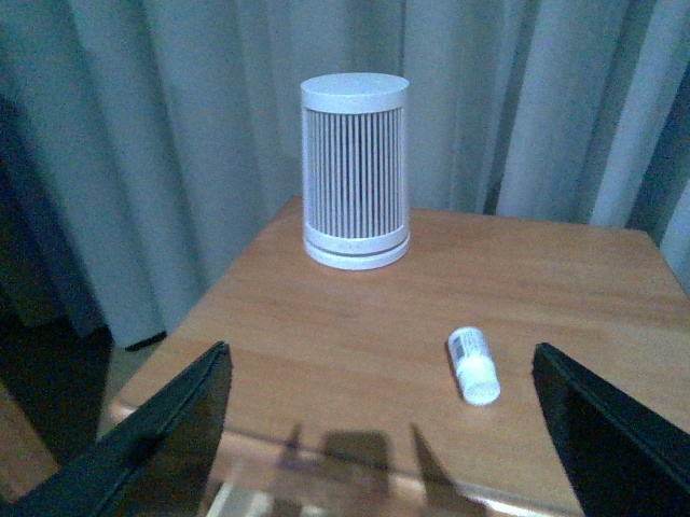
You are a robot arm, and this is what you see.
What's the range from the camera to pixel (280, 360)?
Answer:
About 36.2 centimeters
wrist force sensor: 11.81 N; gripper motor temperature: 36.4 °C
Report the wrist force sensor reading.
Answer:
11.81 N
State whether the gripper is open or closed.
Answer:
Open
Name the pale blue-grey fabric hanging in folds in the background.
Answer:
A curtain
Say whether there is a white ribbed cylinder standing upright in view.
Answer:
Yes, there is.
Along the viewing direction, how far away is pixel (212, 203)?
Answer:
About 74.5 centimeters
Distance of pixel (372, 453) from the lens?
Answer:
About 28.9 centimeters
